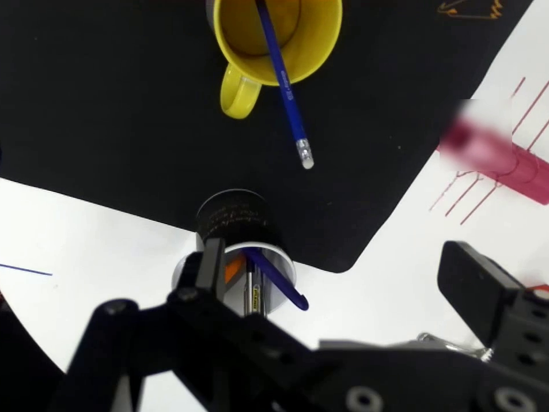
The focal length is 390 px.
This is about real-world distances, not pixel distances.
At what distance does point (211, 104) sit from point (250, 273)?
6.41 inches

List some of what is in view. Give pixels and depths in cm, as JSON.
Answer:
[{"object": "blue pencil", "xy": [288, 102], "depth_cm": 25.4}]

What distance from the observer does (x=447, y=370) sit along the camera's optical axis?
8.2 cm

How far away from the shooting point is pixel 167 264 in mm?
441

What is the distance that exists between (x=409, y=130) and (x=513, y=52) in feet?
0.391

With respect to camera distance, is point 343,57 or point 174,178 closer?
point 343,57

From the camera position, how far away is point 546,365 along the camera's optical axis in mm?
84

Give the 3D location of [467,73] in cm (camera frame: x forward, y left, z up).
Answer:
(39.5, -18.7, 12.9)

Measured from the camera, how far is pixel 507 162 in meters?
0.432

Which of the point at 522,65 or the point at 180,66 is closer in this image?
the point at 180,66

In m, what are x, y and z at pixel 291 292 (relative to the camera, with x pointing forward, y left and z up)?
(0.348, -0.015, -0.076)

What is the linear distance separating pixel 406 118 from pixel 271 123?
5.44 inches

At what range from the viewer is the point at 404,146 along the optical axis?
42.1cm

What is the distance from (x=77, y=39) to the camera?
311 mm

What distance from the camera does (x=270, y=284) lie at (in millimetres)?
377

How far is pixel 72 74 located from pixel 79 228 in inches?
6.16

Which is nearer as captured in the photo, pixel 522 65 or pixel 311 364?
pixel 311 364

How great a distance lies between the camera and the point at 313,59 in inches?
10.73
